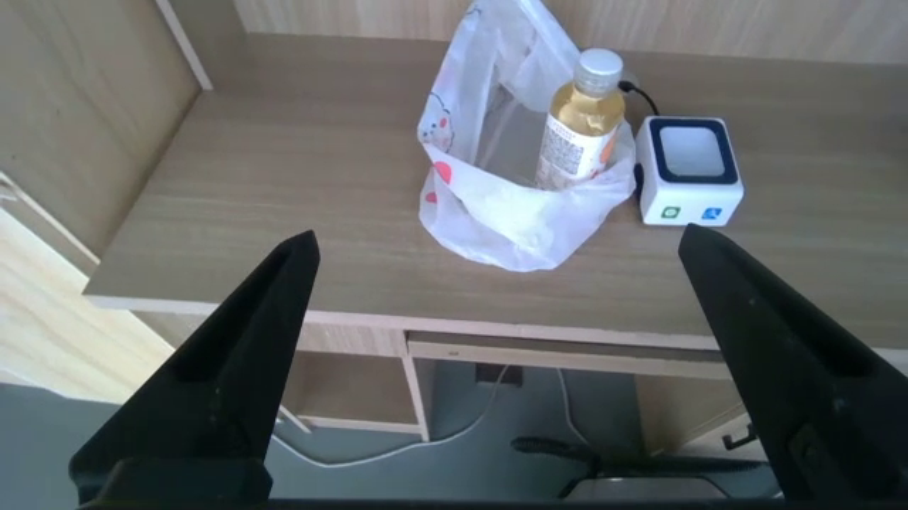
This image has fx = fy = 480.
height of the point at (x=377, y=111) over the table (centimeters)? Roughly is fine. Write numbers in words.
Zero centimetres.
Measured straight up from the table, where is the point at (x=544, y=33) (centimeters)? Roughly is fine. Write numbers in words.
Ten centimetres.
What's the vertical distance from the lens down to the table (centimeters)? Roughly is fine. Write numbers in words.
Forty centimetres.
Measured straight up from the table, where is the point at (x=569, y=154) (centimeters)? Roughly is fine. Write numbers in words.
Nine centimetres.
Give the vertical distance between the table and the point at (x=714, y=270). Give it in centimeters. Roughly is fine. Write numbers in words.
Thirty-one centimetres.
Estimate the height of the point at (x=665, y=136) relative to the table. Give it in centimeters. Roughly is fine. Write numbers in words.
Six centimetres.
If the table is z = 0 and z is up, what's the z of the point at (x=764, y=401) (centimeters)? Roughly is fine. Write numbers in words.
Thirty-one centimetres.
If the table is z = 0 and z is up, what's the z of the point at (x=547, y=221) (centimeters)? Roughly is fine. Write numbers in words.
Seven centimetres.
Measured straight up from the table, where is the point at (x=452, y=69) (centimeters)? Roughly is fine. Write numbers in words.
Ten centimetres.
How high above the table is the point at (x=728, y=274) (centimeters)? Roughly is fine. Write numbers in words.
Thirty-one centimetres.
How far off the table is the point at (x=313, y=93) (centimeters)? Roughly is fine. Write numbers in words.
Zero centimetres.
